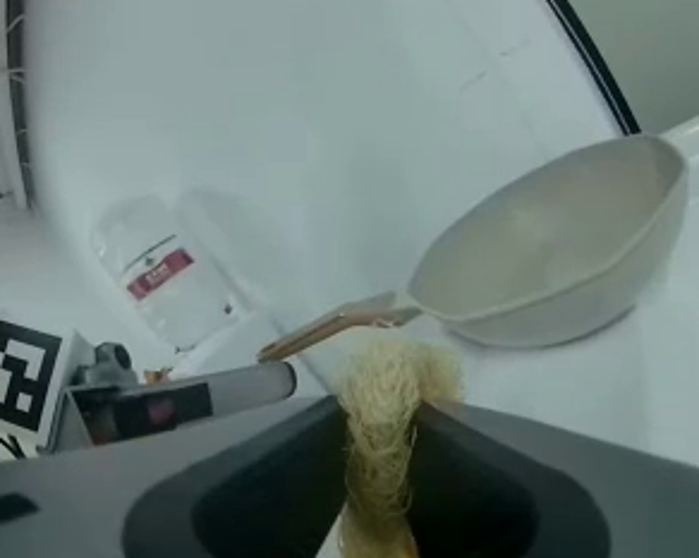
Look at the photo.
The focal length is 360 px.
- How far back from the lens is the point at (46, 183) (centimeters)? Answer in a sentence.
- The camera sees the point at (46, 183) at a depth of 198.4 centimeters.
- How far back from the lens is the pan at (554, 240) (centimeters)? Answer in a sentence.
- The camera sees the pan at (554, 240) at a depth of 42.3 centimeters.
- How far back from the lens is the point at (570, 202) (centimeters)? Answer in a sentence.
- The camera sees the point at (570, 202) at a depth of 40.8 centimeters.
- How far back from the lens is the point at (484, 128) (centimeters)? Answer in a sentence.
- The camera sees the point at (484, 128) at a depth of 46.1 centimeters.
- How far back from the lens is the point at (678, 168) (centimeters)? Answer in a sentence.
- The camera sees the point at (678, 168) at a depth of 22.6 centimeters.
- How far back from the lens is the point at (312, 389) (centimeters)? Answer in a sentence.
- The camera sees the point at (312, 389) at a depth of 112.2 centimeters.
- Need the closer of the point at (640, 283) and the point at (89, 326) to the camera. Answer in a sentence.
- Comparing how far the point at (640, 283) and the point at (89, 326) are from the camera, the nearer is the point at (640, 283).
